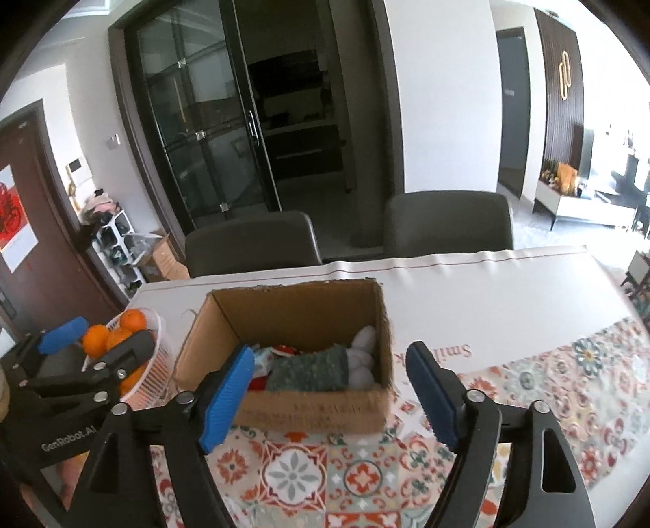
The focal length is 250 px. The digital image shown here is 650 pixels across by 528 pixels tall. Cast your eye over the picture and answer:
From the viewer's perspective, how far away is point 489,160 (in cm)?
108.7

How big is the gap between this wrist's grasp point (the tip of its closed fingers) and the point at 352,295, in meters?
0.186

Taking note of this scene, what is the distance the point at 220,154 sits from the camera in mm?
1249

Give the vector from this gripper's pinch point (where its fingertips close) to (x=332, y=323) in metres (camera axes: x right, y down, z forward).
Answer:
(0.004, 0.025, 0.221)

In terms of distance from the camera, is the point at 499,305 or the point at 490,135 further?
the point at 490,135

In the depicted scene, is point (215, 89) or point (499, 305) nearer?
point (499, 305)

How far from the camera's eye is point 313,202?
251.9cm

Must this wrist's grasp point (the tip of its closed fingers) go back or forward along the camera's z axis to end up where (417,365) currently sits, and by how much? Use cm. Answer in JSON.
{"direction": "back", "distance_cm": 2.4}

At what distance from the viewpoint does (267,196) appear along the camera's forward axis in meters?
1.427

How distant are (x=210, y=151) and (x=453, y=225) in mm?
1370

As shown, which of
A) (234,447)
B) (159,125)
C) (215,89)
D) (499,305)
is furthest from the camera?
(159,125)

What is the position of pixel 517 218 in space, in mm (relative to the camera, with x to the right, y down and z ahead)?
(1864, -607, 1904)

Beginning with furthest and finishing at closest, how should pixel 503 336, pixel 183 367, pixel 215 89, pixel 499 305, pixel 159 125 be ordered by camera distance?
1. pixel 159 125
2. pixel 215 89
3. pixel 499 305
4. pixel 503 336
5. pixel 183 367

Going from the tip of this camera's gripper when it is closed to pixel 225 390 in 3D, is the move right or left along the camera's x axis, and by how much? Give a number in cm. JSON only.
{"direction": "left", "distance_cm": 4.3}

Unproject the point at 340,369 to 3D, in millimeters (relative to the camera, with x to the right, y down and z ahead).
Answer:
(12, 94, 252)

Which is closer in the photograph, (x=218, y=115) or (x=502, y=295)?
(x=502, y=295)

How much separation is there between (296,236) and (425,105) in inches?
39.68

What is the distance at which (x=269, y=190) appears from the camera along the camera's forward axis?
1400mm

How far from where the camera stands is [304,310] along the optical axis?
0.337m

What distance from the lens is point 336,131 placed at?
2643mm

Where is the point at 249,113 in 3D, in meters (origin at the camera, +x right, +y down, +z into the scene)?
(-0.423, -0.895, 1.080)

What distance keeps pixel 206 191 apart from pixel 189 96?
0.653 meters

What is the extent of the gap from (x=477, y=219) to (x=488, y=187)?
952mm

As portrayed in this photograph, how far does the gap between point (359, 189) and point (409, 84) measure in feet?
2.504

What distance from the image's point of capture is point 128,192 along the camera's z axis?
125.2 cm

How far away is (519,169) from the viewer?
214.0cm

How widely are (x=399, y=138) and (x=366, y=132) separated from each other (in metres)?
0.279
